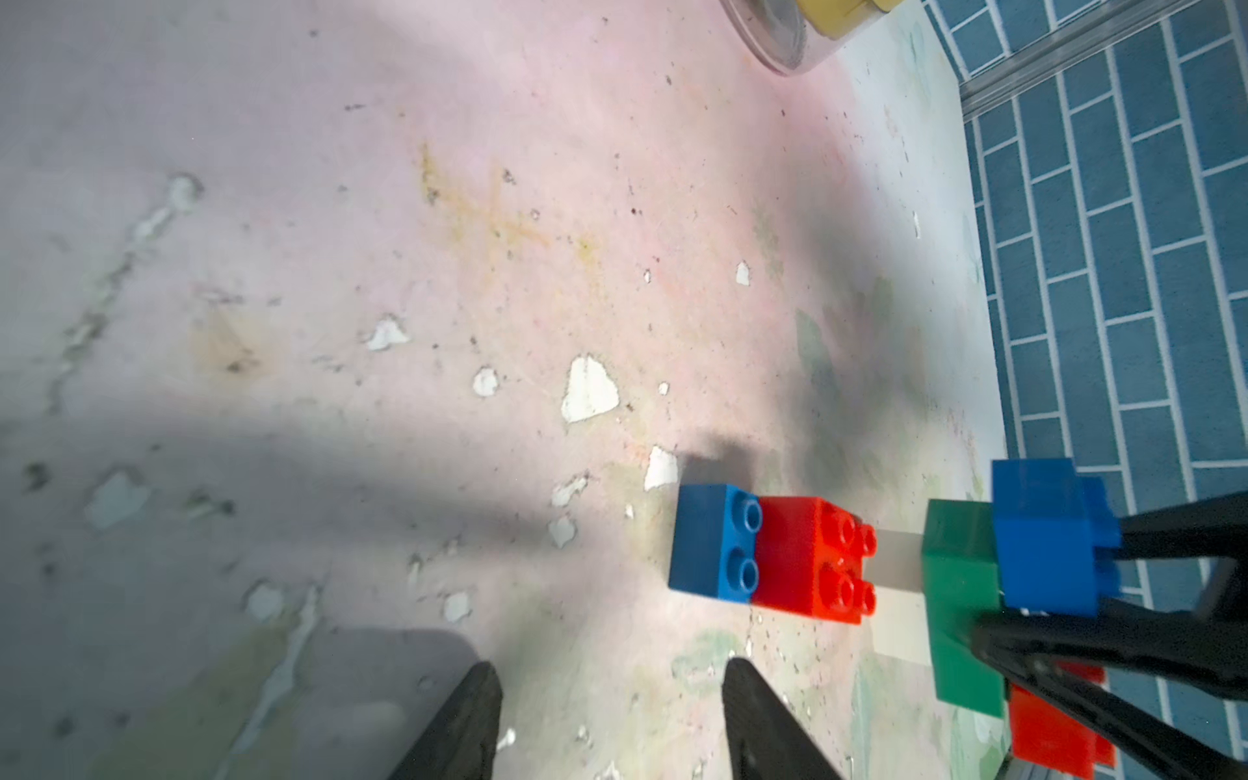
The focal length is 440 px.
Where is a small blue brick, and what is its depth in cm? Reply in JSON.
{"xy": [717, 510], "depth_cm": 12.9}
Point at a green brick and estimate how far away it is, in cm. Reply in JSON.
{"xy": [959, 548], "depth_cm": 13.9}
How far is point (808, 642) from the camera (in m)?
0.184
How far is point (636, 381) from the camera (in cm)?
13.5
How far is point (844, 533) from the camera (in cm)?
13.1
